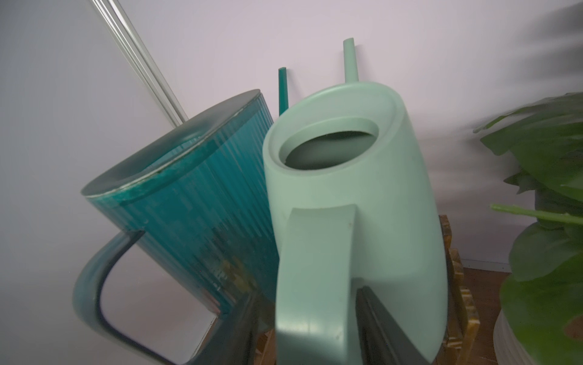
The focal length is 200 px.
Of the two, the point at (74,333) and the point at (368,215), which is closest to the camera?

point at (368,215)

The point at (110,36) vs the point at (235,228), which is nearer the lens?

point at (235,228)

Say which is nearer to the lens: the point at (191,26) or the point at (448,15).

point at (448,15)

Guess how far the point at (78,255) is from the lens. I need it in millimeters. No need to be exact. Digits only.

352

